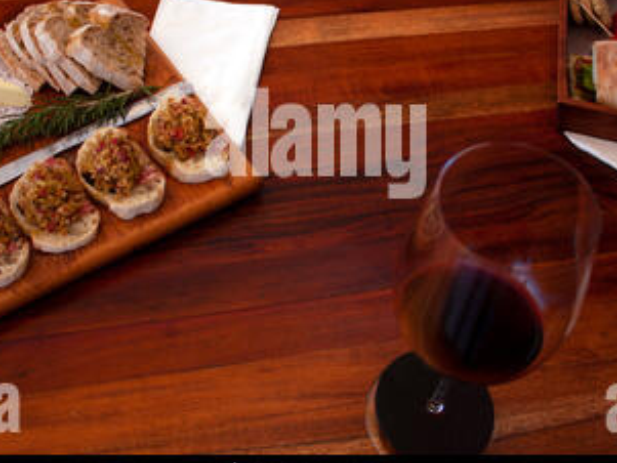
The depth at the rosemary sprig is 802 mm.
The depth at the bruschetta slice located at column 187, row 138 is 787 mm.
The Euclidean distance from the wine glass located at column 482, row 291 to the bruschetta slice located at column 187, row 138 measures 344 mm.
In terms of distance to the camera, between pixel column 203, row 228 and the wine glass located at column 482, row 291 the larger belongs to pixel column 203, row 228.
Between pixel column 277, row 103 and pixel column 197, row 334, the one lying at greater depth is pixel column 277, row 103.
Seen from the camera, pixel column 206, row 242 lies at a depth of 752 mm.
